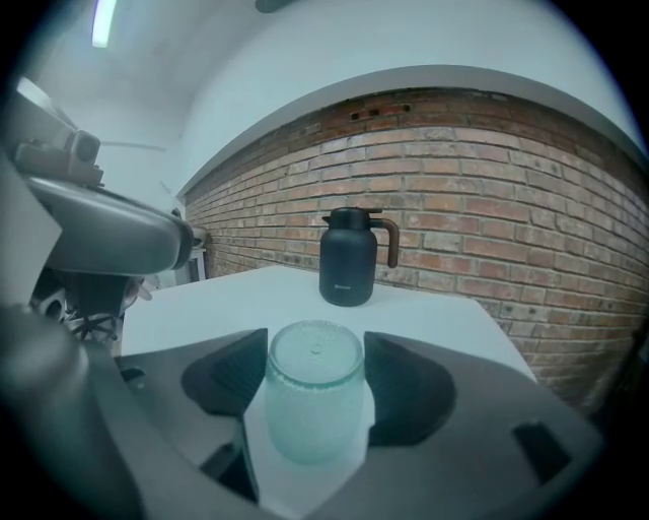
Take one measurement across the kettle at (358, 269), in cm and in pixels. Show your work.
True size ~ 20.8 cm
Edges: (357, 304), (361, 208)
Apparent size = sqrt((361 - 357)**2 + (304 - 208)**2) = 96 px
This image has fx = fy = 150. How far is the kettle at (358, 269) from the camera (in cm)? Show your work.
Depth = focal length * true size / apparent size = 150 * 20.8 / 96 = 32.5 cm
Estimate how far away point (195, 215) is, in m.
1.413
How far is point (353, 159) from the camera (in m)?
0.484
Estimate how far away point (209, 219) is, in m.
1.170
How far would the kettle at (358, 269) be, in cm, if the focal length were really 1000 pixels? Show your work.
Depth = focal length * true size / apparent size = 1000 * 20.8 / 96 = 216.7 cm
